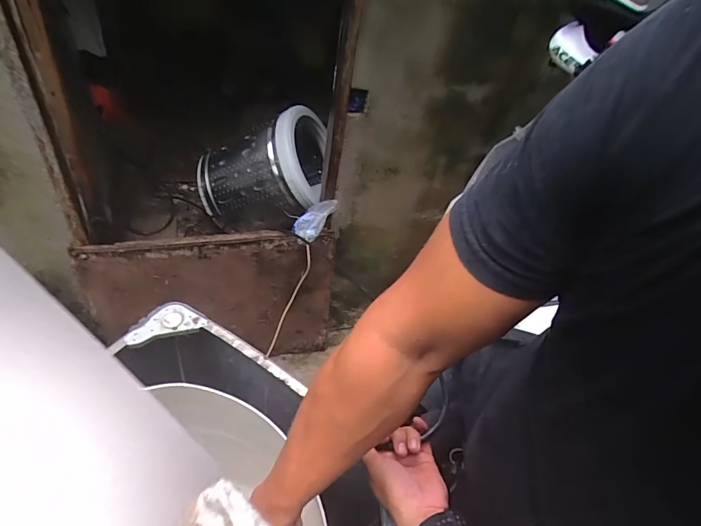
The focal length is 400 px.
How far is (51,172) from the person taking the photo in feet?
3.170

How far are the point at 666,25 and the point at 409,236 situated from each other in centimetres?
135.0

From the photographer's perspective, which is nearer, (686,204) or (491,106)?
(686,204)

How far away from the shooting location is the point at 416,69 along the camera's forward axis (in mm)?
1108

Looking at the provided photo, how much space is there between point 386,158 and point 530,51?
0.489 meters

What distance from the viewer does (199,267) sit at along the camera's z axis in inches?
50.37

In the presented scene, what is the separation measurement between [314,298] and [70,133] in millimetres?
927

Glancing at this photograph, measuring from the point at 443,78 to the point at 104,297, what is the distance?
4.197 ft

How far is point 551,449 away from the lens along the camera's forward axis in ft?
1.343

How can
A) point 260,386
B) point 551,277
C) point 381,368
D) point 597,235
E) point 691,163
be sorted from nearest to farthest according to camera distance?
point 691,163
point 597,235
point 551,277
point 381,368
point 260,386

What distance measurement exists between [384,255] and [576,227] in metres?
1.348

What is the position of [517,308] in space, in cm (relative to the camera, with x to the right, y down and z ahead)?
(11.4, 3.2, 29.2)

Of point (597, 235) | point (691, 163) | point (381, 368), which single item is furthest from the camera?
point (381, 368)

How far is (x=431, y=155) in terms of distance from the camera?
4.346ft

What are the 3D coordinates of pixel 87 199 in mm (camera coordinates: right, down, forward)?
(-795, -191, 1125)

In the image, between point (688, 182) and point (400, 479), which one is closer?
point (688, 182)

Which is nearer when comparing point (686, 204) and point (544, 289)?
point (686, 204)

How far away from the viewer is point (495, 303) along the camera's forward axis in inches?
11.42

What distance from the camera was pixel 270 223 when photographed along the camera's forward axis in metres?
1.626

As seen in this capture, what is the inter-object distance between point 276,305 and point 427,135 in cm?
78.4

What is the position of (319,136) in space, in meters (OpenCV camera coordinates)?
(-0.143, -0.543, 1.705)

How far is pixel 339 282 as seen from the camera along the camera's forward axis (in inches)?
63.47

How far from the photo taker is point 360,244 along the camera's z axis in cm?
150.6
